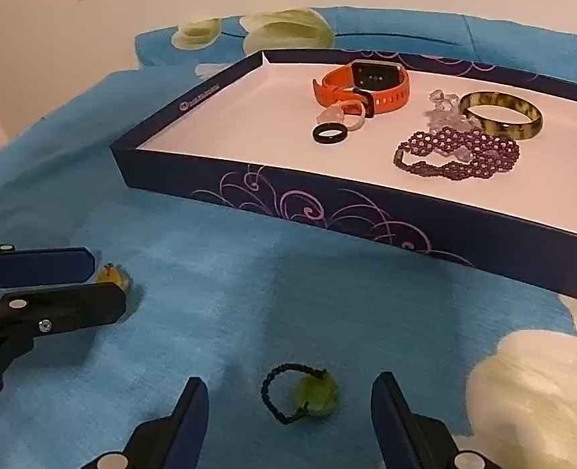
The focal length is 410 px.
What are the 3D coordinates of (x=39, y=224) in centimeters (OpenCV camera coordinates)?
(-17.5, -1.2, 25.3)

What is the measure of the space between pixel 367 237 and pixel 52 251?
15.4 centimetres

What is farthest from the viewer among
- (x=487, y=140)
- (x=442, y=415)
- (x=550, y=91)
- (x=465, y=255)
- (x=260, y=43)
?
(x=260, y=43)

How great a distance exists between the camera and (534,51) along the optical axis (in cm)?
30.4

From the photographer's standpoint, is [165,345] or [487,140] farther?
[487,140]

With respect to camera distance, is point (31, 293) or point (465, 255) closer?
point (31, 293)

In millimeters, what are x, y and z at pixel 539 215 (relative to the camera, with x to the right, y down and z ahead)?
(124, -13, 176)

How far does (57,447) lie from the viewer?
0.409 ft

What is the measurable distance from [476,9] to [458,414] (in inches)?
14.90

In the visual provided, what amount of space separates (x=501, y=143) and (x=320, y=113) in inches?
4.75

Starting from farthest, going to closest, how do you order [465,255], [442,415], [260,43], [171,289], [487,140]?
[260,43], [487,140], [171,289], [465,255], [442,415]

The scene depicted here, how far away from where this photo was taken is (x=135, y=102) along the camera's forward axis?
39.7cm

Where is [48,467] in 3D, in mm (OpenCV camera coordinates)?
(-93, 86, 118)

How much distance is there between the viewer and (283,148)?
0.849 ft

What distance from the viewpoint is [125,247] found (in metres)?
0.21

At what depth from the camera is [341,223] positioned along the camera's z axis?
0.604ft

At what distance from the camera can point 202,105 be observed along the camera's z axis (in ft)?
1.00

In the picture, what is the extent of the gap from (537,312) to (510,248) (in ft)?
0.09

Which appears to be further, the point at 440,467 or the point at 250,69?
the point at 250,69

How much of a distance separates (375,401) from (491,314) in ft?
0.21

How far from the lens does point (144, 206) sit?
9.39 inches

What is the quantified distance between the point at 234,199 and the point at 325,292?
0.08m

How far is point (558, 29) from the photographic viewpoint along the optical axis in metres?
0.29
